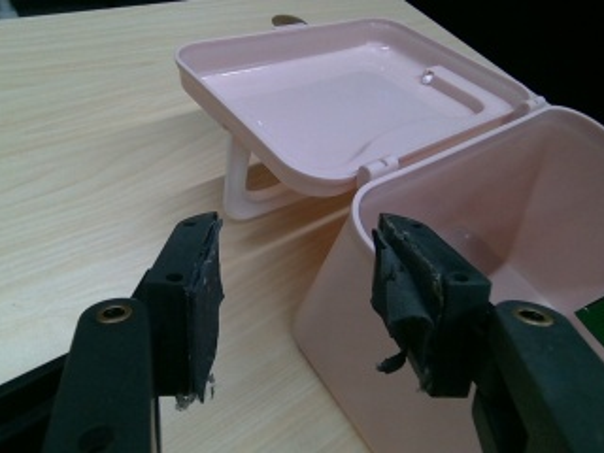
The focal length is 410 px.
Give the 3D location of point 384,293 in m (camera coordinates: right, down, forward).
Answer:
(0.018, 0.015, 0.095)

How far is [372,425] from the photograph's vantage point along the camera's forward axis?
0.748 feet

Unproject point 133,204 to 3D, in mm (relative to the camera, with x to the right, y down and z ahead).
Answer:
(-129, -17, 301)

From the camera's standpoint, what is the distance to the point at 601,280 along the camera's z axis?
31.2 cm

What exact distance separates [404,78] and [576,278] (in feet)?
0.662

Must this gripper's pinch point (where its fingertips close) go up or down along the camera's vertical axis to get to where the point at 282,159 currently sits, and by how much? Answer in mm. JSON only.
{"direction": "up", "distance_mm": 40}

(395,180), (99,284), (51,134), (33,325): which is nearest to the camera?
(395,180)

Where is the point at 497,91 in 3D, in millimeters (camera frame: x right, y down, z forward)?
(145, -101, 320)

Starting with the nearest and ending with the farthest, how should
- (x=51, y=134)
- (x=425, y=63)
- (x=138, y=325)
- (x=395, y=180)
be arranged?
1. (x=138, y=325)
2. (x=395, y=180)
3. (x=51, y=134)
4. (x=425, y=63)

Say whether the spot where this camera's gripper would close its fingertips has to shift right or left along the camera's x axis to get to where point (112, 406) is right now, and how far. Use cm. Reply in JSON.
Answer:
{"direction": "left", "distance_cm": 2.4}

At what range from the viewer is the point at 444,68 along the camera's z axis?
0.344 m

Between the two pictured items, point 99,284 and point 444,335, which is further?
point 99,284

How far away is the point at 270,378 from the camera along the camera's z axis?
0.252 m

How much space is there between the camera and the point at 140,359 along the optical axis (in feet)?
0.192

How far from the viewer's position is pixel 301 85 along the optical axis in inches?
11.74

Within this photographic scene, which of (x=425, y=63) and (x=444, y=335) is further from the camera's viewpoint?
(x=425, y=63)

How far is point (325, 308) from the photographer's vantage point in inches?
8.73

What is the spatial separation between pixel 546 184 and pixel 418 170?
15.9 cm

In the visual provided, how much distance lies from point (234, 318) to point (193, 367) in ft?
0.652

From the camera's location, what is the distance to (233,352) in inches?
10.08

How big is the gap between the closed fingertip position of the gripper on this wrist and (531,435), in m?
0.067

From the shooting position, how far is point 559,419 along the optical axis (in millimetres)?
53

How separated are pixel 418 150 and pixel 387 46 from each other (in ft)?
0.600

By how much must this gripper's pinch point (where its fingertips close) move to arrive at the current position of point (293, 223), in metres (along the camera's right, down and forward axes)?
(-0.007, -0.009, 0.220)

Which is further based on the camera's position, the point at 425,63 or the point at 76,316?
the point at 425,63

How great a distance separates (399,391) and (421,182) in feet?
0.351

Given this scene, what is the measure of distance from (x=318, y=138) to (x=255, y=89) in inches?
2.49
